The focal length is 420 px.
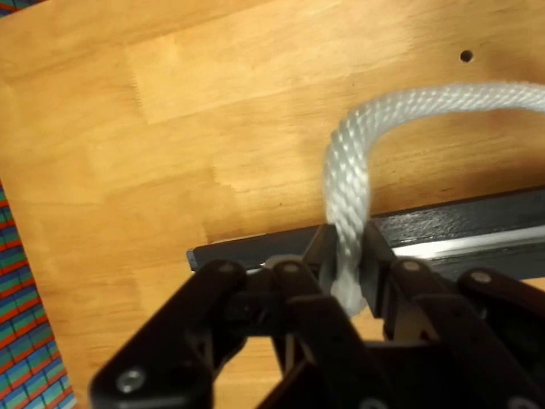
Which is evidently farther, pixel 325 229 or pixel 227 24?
pixel 227 24

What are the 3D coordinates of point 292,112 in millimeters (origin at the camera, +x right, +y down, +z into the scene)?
(19, -85, 389)

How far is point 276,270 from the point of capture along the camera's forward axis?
4.86 inches

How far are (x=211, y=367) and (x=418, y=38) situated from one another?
13.21 inches

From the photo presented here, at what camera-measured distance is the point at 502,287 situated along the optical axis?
116mm

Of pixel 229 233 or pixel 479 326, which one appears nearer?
pixel 479 326

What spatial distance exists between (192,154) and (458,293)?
0.343 m

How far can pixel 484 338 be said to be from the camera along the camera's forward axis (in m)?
0.088

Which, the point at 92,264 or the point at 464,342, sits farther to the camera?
the point at 92,264

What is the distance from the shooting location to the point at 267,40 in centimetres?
38.0

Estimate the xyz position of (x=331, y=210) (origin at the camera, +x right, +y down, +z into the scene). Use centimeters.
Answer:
(2.3, 0.2, 16.3)

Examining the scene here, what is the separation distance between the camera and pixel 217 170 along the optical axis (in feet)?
1.383

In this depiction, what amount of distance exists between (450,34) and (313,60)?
11.3cm

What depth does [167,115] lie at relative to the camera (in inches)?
16.64

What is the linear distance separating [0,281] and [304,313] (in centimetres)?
85.4

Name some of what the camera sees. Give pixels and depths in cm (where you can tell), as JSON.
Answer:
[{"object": "rope", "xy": [347, 170]}, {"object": "black bar", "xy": [433, 224], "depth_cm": 32.2}]

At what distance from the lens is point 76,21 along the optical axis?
0.426 meters

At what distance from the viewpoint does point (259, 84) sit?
0.391m
